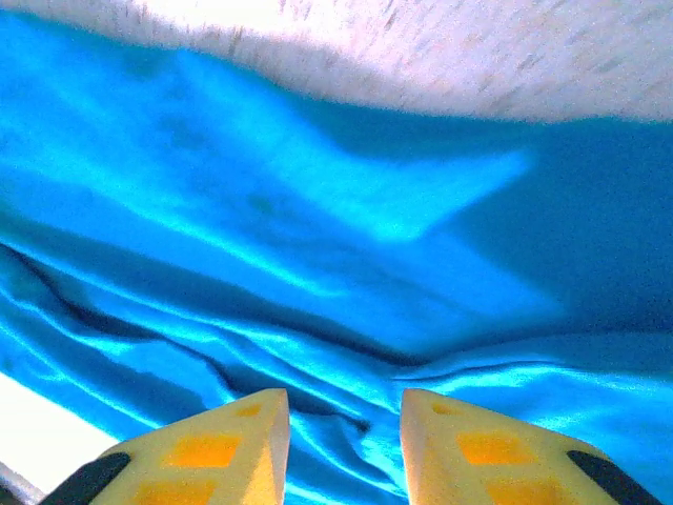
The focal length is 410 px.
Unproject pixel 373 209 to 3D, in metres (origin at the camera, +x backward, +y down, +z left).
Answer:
(-0.139, -0.016, -0.012)

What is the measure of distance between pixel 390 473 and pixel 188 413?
10.6cm

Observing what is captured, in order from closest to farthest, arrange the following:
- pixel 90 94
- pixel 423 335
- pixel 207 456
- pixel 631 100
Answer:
pixel 207 456 < pixel 631 100 < pixel 423 335 < pixel 90 94

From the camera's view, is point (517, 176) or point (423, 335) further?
point (423, 335)

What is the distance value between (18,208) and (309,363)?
7.40 inches

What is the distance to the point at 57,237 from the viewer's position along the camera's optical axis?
215 mm

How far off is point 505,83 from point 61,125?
0.183 metres

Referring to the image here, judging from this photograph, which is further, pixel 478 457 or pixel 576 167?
pixel 576 167

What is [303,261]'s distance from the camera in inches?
6.25

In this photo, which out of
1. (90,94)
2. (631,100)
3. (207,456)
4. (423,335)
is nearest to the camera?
(207,456)

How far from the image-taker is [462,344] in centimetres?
14.2

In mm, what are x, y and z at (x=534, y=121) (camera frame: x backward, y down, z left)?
(-122, -40, -59)

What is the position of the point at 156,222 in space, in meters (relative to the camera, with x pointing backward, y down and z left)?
(-0.181, -0.015, 0.080)

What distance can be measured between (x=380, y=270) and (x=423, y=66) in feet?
0.227

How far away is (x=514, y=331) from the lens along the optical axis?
0.440 ft

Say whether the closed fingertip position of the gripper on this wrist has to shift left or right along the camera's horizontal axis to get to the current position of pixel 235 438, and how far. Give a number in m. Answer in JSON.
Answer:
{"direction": "left", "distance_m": 0.019}

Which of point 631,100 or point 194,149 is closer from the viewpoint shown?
point 631,100

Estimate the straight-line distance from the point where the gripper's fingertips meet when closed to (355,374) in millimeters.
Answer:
62

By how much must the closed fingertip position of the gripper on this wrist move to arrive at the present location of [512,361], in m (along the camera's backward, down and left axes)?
(-0.030, -0.003, -0.051)

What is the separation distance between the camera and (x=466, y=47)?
124 mm

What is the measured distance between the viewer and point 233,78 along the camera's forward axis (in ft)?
0.481

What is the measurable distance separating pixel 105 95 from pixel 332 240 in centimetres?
11.1

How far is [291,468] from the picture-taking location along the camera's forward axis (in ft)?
0.616

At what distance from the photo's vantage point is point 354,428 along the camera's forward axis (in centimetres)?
17.0

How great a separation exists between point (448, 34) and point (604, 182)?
0.064 metres

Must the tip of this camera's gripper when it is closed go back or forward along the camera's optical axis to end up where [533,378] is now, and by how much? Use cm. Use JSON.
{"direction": "forward", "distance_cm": 2.8}

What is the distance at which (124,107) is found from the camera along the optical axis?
16.5 cm
